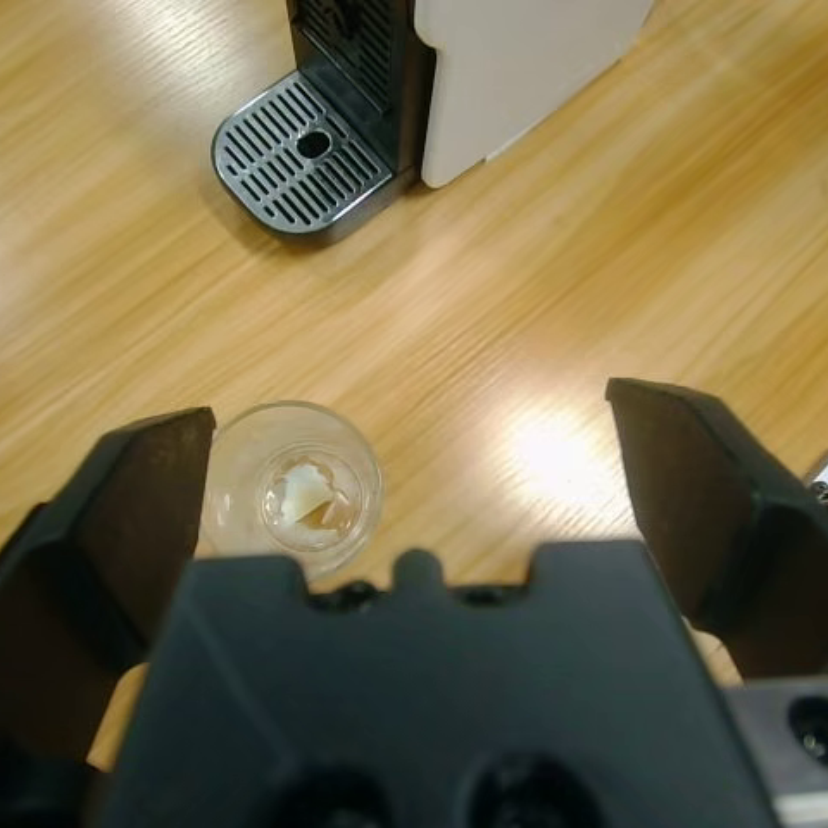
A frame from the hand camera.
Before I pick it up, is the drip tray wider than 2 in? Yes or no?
yes
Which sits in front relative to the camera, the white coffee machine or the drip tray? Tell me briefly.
The white coffee machine.
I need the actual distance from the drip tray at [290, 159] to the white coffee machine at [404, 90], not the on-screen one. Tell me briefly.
3.1 in or so.
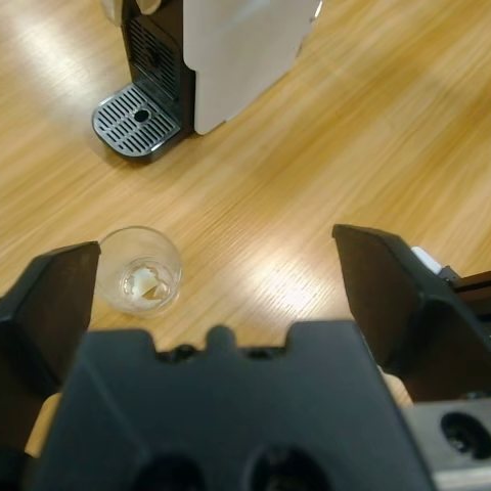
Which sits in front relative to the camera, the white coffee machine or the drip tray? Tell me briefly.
The white coffee machine.
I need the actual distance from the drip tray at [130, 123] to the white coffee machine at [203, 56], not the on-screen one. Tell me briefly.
4.5 in or so.
